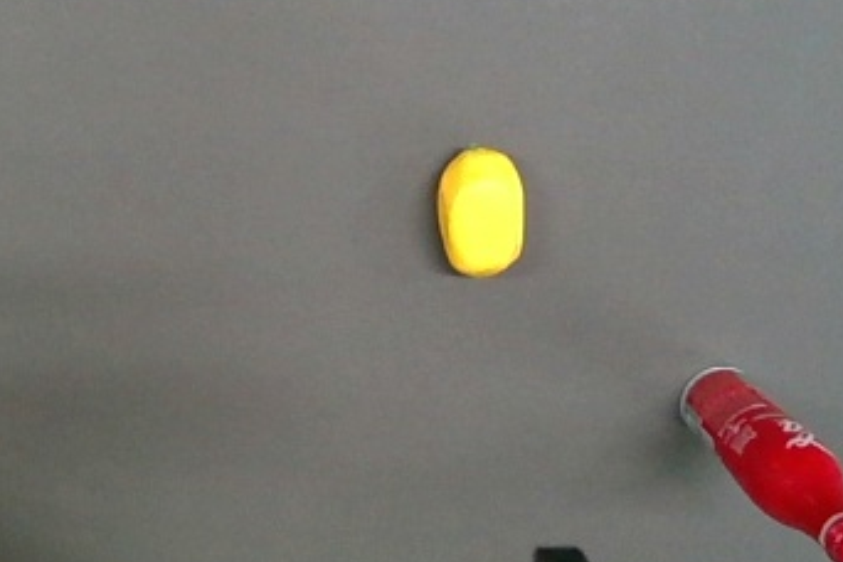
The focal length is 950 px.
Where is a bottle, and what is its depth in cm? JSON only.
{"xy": [770, 449], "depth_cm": 53.5}
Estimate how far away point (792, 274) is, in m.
0.62
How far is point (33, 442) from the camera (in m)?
0.65
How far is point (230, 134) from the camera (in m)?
0.60
